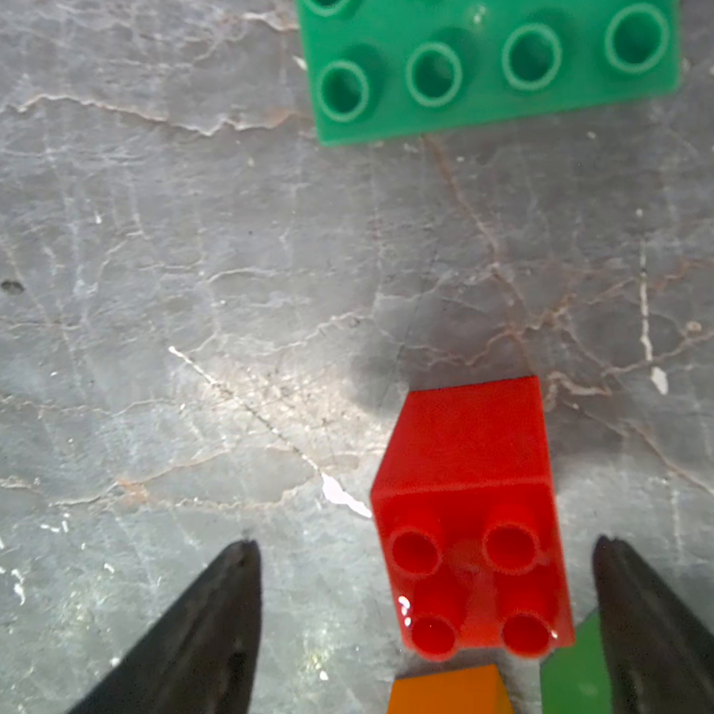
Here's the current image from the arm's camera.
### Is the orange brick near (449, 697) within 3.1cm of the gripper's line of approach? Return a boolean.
False

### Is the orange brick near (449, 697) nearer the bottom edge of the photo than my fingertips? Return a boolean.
True.

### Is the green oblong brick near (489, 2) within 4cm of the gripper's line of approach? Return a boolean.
False

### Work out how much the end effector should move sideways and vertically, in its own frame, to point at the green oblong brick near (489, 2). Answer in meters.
Shift 0.009m right and 0.090m up.

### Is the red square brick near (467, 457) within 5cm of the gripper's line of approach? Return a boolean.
True

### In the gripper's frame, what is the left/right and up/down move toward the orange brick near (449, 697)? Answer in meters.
Shift 0.005m right and 0.065m down.

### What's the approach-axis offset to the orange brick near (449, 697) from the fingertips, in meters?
0.011m forward.

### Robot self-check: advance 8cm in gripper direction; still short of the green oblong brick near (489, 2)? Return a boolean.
False

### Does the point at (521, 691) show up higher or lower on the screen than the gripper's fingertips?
In the frame, the point at (521, 691) appears lower than the gripper's fingertips.

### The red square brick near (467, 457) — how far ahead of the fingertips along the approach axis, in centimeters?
Close to 0.8cm.

